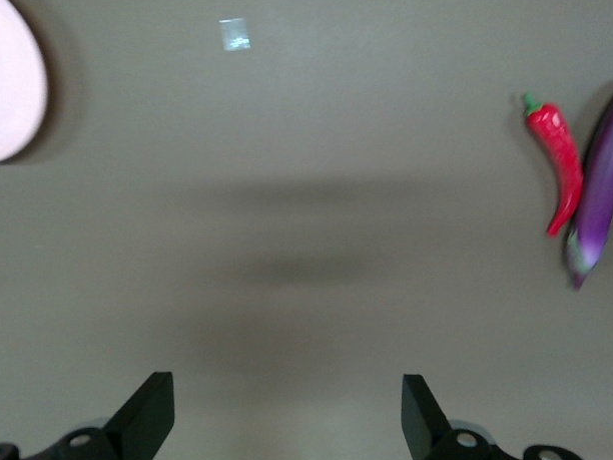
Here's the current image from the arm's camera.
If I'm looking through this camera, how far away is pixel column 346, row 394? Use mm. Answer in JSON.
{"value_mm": 562}
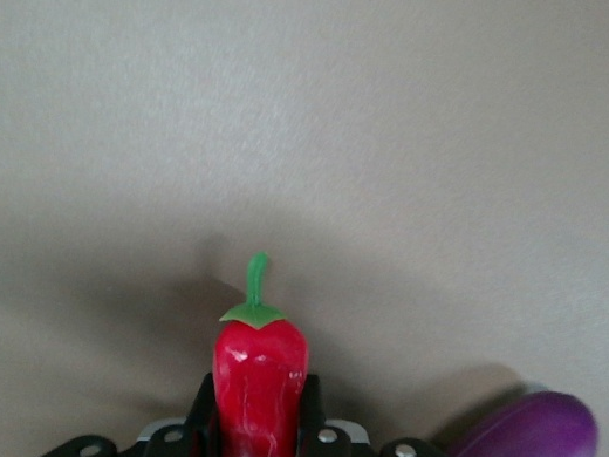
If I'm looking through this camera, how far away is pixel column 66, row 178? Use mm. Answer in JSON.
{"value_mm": 146}
